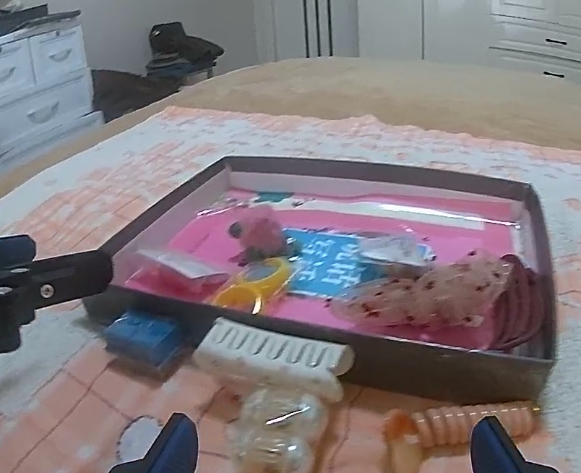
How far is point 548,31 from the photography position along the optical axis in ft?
6.75

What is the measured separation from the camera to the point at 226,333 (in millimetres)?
215

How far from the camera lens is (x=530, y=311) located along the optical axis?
217mm

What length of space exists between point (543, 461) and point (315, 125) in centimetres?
58.3

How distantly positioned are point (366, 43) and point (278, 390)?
8.984 feet

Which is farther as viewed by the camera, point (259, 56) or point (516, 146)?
point (259, 56)

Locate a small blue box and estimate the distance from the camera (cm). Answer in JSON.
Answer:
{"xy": [142, 335], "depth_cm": 23.6}

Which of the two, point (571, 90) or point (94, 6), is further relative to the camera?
point (94, 6)

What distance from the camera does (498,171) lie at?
45.5 cm

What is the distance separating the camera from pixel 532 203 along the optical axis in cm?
32.6

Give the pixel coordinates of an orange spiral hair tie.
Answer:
(472, 420)

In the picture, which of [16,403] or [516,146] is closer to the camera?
[16,403]

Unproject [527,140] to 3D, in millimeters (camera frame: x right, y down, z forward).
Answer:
(356, -160, 605)

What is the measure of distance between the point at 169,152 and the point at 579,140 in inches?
25.81

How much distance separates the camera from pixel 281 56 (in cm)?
338.1

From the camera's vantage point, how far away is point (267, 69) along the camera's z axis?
4.643ft

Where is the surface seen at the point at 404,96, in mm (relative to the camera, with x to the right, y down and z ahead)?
(233, -304, 893)

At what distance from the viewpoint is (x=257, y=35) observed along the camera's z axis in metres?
3.36

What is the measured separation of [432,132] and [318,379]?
1.656ft
